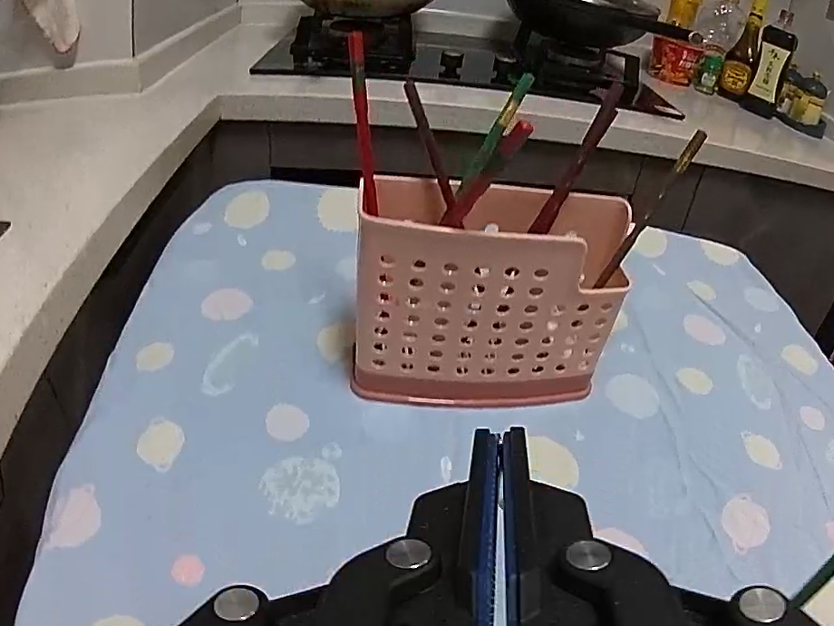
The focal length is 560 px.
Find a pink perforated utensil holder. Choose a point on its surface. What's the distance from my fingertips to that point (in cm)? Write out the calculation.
Where the fingertips would meet: at (498, 444), depth ≈ 13.1 cm
Pink perforated utensil holder: at (465, 317), depth ≈ 35.8 cm
Forward = object depth − fingertip depth = 35.8 − 13.1 = 22.7 cm
Right of the fingertips ≈ -2.2 cm
Down from the fingertips ≈ -2.2 cm
Total distance = √(forward² + right² + down²) = √(22.7² + (-2.2)² + (-2.2)²) = 22.9 cm
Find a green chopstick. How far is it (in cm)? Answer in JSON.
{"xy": [521, 88], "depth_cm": 34.8}
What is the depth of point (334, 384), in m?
0.393
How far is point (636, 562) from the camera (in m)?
0.076
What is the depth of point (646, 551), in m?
0.326
